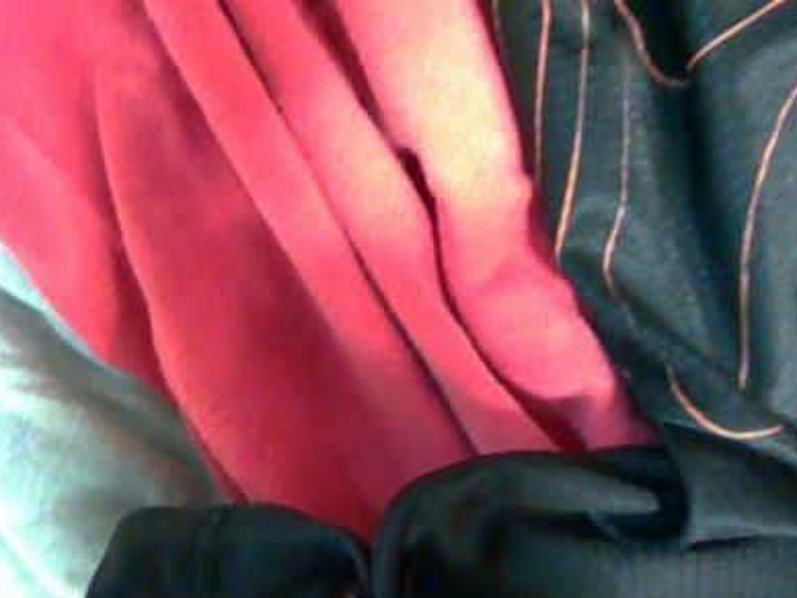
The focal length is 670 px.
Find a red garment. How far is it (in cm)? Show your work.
Position in the image: (235, 165)
Edges: (53, 303), (511, 122)
Span in the image = √((511 − 53)² + (303 − 122)²) = 492 px
Actual span ≈ 8.5 cm
Depth = focal length × actual span ÷ span in the image = 670 × 8.5 ÷ 492 = 11.6 cm
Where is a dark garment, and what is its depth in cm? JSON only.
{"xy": [761, 582], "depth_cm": 9.6}
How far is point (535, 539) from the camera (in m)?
0.099
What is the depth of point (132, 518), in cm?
11.2
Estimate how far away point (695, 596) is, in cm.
9.5
